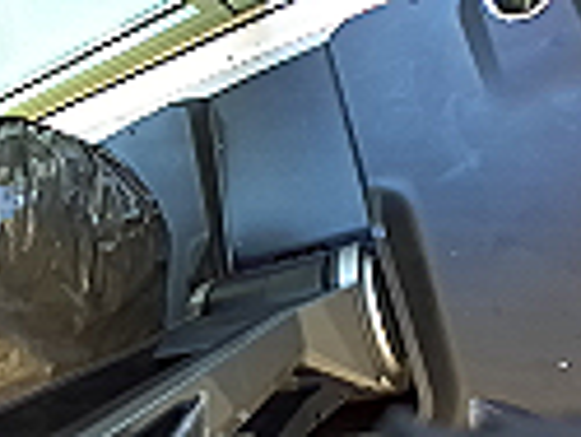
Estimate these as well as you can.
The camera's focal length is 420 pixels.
- Okay, the spot at column 290, row 323 versus the spot at column 462, row 337: which one's closer to the camera? Answer in a sentence.
- That's the spot at column 290, row 323.
- how far away is the spot at column 39, row 225 from the camera in this shot
Report lengths in meters. Tell me briefly.
- Close to 0.26m.
- How big is the depth gap between the spot at column 388, row 132 and the spot at column 11, row 165 (meters)? Tell me briefly.
- Looks like 0.17m.
- I'm trying to figure out if the spot at column 504, row 350 or the spot at column 95, row 346 is closer to the camera. Which? Tell me briefly.
- The spot at column 95, row 346, I think.
- How far is the spot at column 388, row 132 away from the spot at column 95, row 346 (meters)? Tell me briefly.
- roughly 0.33m
